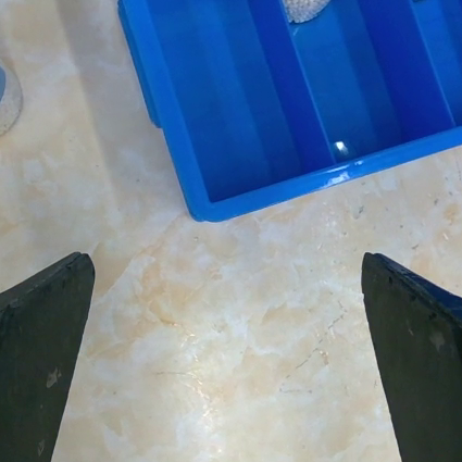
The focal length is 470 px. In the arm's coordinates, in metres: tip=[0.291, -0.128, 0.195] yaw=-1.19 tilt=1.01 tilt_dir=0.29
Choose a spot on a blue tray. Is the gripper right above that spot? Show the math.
Blue tray: pixel (292, 107)
Going straight down, the gripper lands at: (190, 267)
Error right in the image ≈ 0.065 m
Error up in the image ≈ 0.106 m
Image right, in the arm's axes = (cos(yaw), sin(yaw)) = (cos(-1.19), sin(-1.19)) = (0.372, -0.928)
Image up, in the arm's axes = (-sin(yaw), cos(yaw)) = (0.928, 0.372)
Move = error right * image right + error up * image up = 0.065 * (0.372, -0.928) + 0.106 * (0.928, 0.372) = (0.123, -0.021) m
Target = tip + move = (0.291, -0.128) + (0.123, -0.021) = (0.414, -0.149) m
Length of the move = sqrt(0.123^2 + (-0.021)^2) = 0.125 m
Lined up (within 0.02 m)? 0.125 >= 0.02, so no
